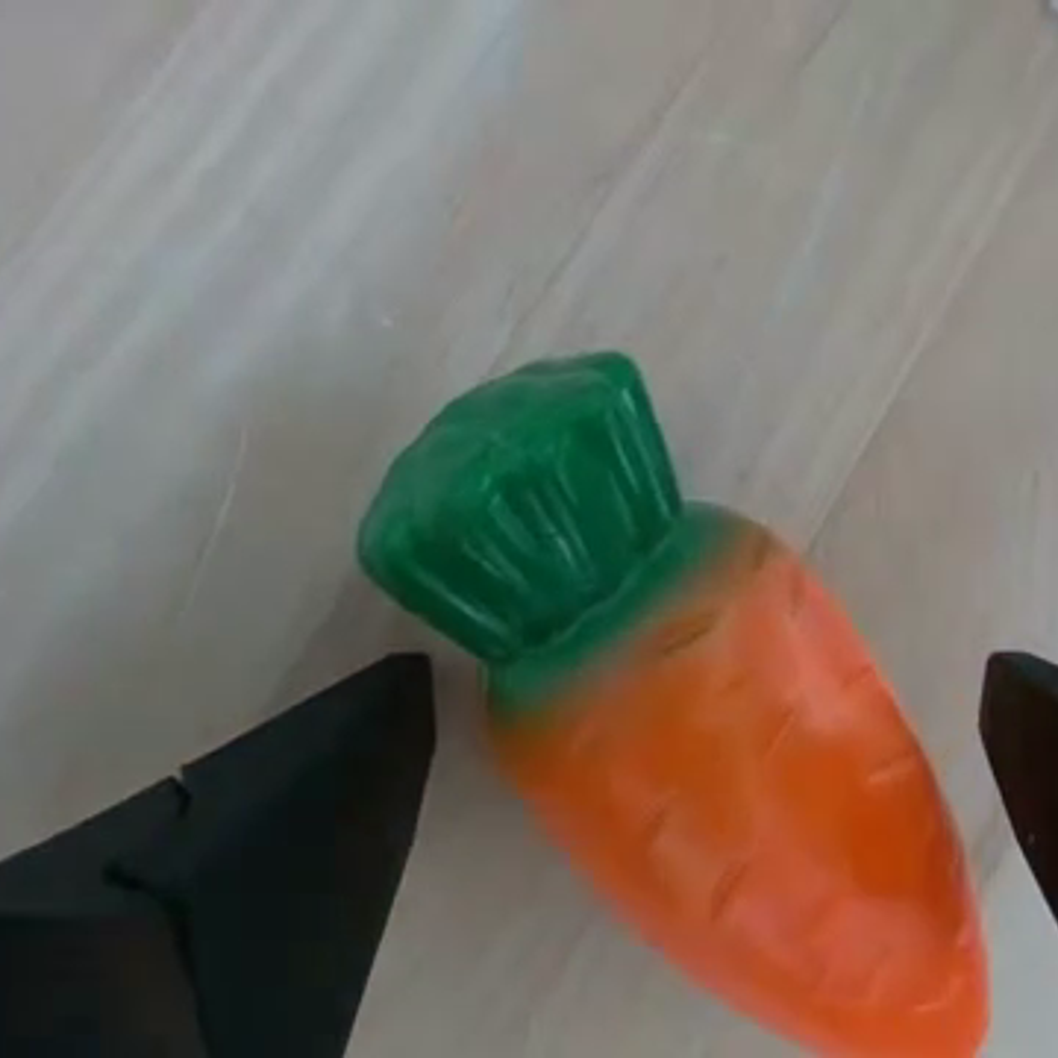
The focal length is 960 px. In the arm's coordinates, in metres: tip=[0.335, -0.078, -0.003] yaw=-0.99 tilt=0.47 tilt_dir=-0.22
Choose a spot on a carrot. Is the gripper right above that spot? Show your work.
Carrot: at (703, 768)
Going straight down, the gripper lands at: (712, 704)
Offset right in the picture: about -0.008 m
Offset up in the picture: about -0.003 m
Picture right, in the arm's axes = (cos(yaw), sin(yaw)) = (cos(-0.99), sin(-0.99)) = (0.549, -0.836)
Picture up, in the arm's axes = (-sin(yaw), cos(yaw)) = (0.836, 0.549)
Move = offset right * picture right + offset up * picture up = -0.008 * (0.549, -0.836) + (-0.003) * (0.836, 0.549) = (-0.007, 0.005) m
New position = tip + move = (0.335, -0.078) + (-0.007, 0.005) = (0.328, -0.073) m
Distance to move = sqrt((-0.007)^2 + 0.005^2) = 0.009 m
Lined up (within 0.02 m)? 0.009 < 0.02, so yes
